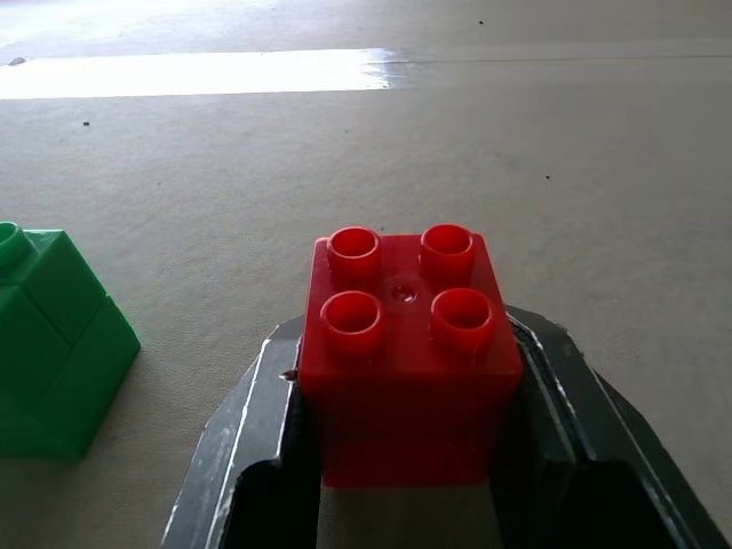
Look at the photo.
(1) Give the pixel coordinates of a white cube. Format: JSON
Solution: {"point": null}
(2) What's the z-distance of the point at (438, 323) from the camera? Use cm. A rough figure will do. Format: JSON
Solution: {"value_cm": 6}
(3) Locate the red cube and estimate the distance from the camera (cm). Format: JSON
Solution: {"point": [404, 342], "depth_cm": 7}
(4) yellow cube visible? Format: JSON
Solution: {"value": false}
